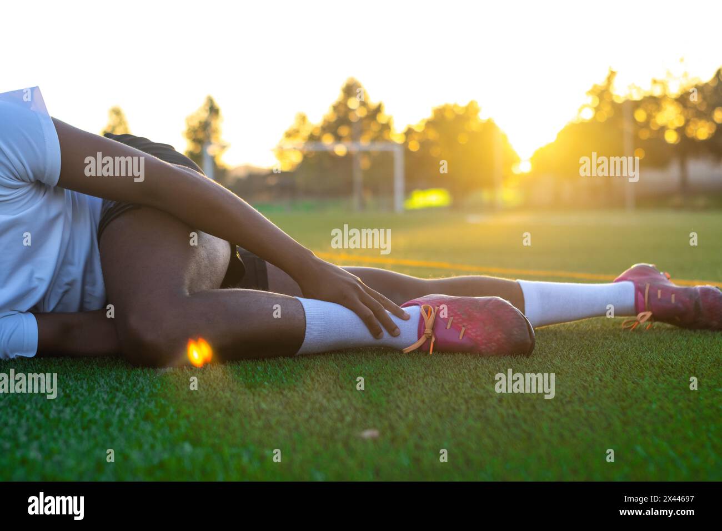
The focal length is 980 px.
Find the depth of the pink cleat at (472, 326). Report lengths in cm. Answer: around 176.3 centimetres
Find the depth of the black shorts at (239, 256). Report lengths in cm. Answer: around 196.6 centimetres
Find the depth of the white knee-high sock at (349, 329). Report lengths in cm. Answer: around 175.2 centimetres
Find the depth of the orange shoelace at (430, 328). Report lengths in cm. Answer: around 177.2 centimetres
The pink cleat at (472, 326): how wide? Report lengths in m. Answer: around 0.100 metres
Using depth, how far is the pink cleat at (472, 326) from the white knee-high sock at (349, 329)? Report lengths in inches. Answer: around 8.7 inches
